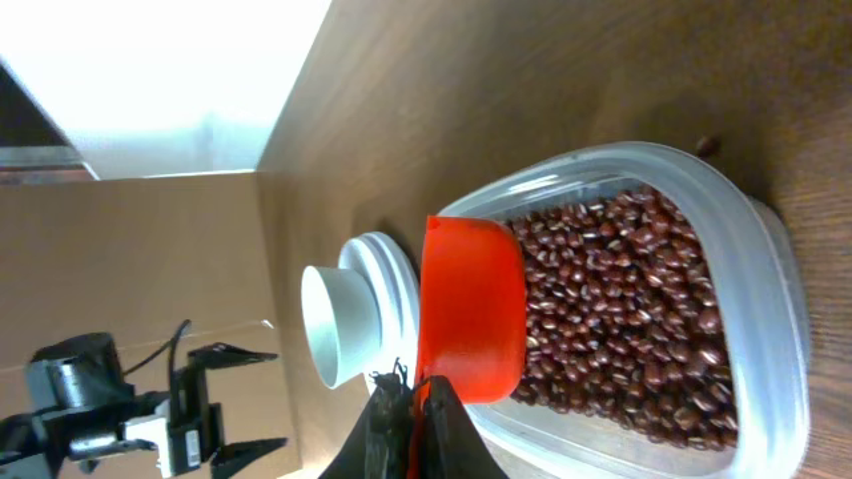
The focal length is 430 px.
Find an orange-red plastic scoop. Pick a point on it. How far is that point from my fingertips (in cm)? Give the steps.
Where the fingertips would meet: at (421, 397), depth ≈ 9.5 cm
Orange-red plastic scoop: at (471, 350), depth ≈ 11.2 cm
Ahead = object depth − fingertip depth = 11.2 − 9.5 = 1.7 cm
Right of the fingertips ≈ 1.3 cm
Down from the fingertips ≈ -0.6 cm
Total distance = √(ahead² + right² + down²) = √(1.7² + 1.3² + (-0.6)²) = 2.2 cm
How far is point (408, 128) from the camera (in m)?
0.397
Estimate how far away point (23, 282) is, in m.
0.958
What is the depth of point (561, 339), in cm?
19.0
